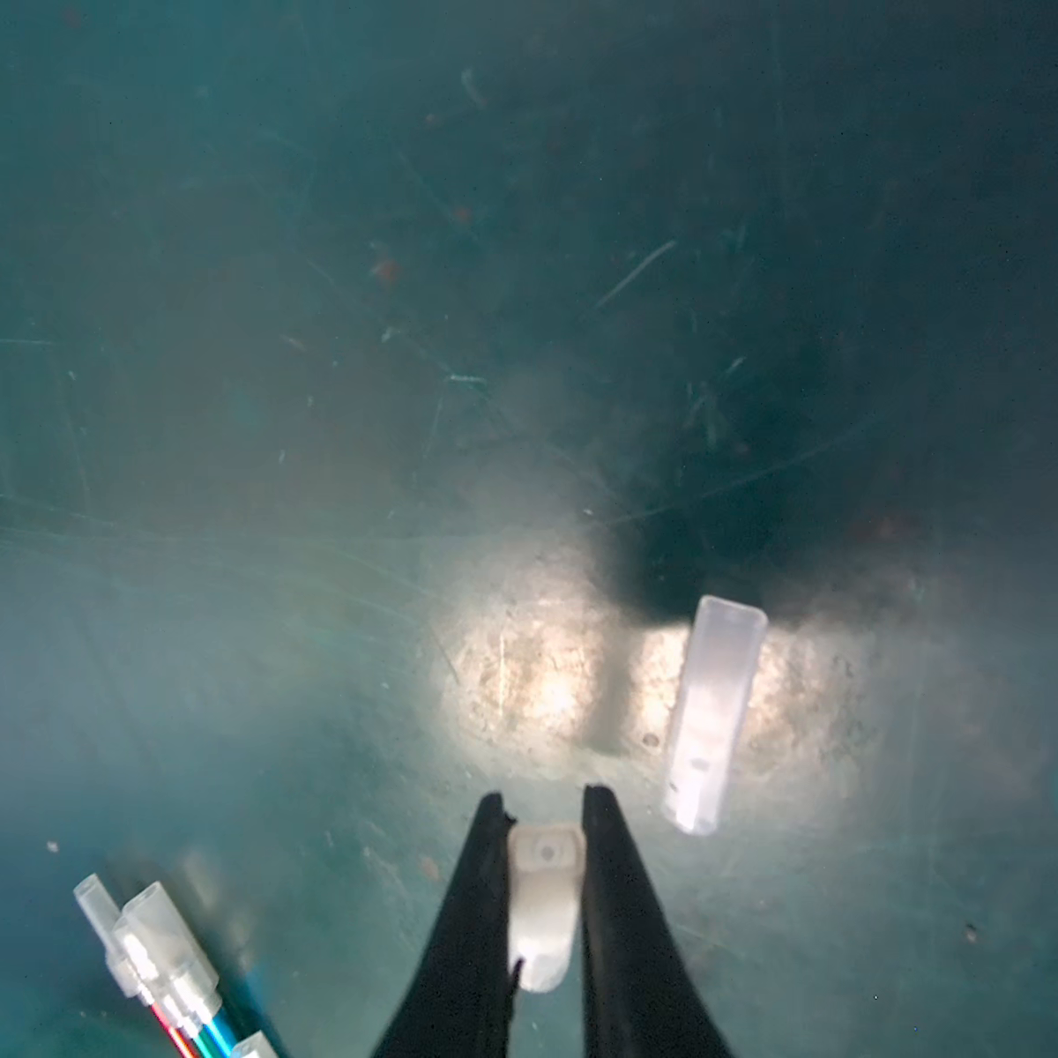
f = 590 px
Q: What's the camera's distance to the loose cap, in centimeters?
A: Looks like 10.9 cm.
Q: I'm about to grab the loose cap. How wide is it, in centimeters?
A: roughly 1.3 cm
